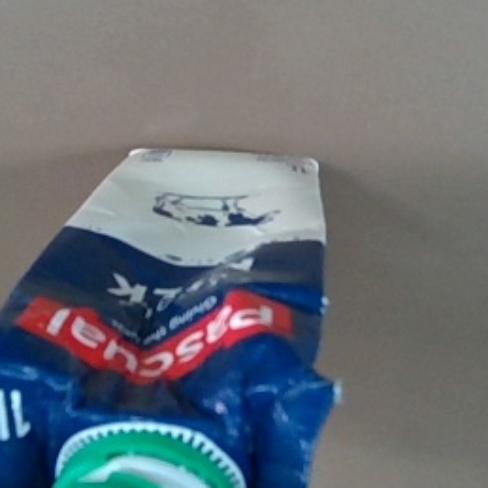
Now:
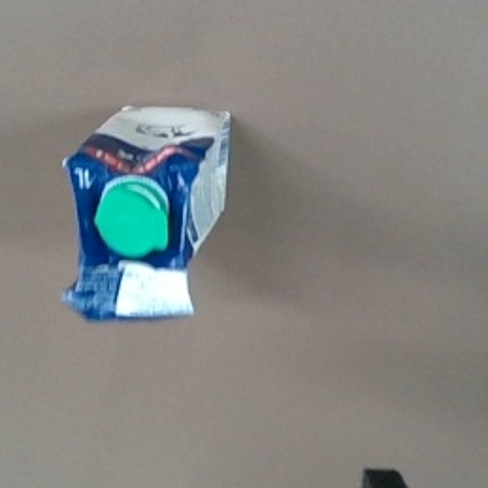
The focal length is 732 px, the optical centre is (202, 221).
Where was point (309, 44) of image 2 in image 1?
[413, 40]
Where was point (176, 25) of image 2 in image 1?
[184, 16]
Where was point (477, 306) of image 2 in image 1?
out of view
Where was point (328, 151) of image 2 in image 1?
[443, 215]
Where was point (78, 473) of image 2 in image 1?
out of view
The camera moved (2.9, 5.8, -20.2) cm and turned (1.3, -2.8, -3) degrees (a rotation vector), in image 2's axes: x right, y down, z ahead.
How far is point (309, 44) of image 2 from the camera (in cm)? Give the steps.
Match in image 1: (413, 40)
Lens distortion: small
Without the rotation = (413, 40) rotated by (-1.3, 2.8, 3) degrees = (460, 67)
Shift in x = 460 - 309 = 151 px
Pixels from centre = 460 - 202 = 258 px
Depth = (focal length * move right - pixels from centre * move ahead) / shift = (732 * 2.9 - 258 * (-20.2)) / 151 = (2122.8 - (-5211.6)) / 151 = 7334.4 / 151 = 48.6 cm
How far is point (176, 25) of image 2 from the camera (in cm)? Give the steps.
Match in image 1: (184, 16)
Lens distortion: small
Without the rotation = (184, 16) rotated by (-1.3, 2.8, 3) degrees = (230, 34)
Shift in x = 230 - 176 = 54 px
Pixels from centre = 230 - 202 = 28 px
Depth = (focal length * move right - pixels from centre * move ahead) / shift = (732 * 2.9 - 28 * (-20.2)) / 54 = (2122.8 - (-565.6)) / 54 = 2688.4 / 54 = 49.8 cm
